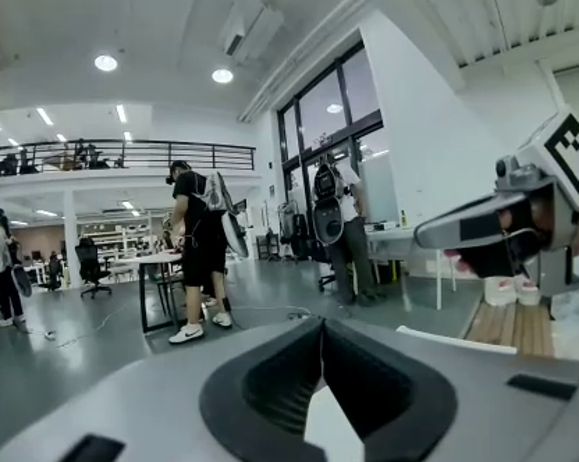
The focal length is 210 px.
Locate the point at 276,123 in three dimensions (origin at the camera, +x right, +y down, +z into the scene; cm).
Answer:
(-46.8, -327.9, 596.6)

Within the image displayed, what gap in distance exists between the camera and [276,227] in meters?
6.05

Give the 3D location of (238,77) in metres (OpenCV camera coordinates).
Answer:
(-1.669, -4.585, 5.422)

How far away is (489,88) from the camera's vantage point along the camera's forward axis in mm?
1537

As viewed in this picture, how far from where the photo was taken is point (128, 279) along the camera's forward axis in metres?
5.43

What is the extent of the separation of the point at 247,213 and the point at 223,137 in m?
2.60

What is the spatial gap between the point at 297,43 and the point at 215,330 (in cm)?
608.4

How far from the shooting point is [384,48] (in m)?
2.60

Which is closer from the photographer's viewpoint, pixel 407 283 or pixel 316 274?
pixel 407 283

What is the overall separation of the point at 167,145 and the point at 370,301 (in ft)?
21.45

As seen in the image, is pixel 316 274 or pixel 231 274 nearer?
pixel 316 274

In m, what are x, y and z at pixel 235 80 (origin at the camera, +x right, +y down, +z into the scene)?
(-1.771, -4.556, 5.518)

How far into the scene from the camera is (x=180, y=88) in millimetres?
5346

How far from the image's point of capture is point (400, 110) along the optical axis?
2662mm

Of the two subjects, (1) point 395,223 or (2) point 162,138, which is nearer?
(1) point 395,223

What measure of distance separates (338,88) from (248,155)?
3632mm

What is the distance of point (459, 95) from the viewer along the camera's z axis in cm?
188.6

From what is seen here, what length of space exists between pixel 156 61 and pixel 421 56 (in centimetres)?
646.5

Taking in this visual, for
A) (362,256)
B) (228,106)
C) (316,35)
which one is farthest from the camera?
(228,106)

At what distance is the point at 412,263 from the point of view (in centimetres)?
272.8

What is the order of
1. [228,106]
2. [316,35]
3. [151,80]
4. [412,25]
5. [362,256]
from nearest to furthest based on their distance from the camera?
[412,25], [362,256], [316,35], [151,80], [228,106]

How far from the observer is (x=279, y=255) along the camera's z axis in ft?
19.61

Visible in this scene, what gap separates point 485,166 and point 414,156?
1017 mm
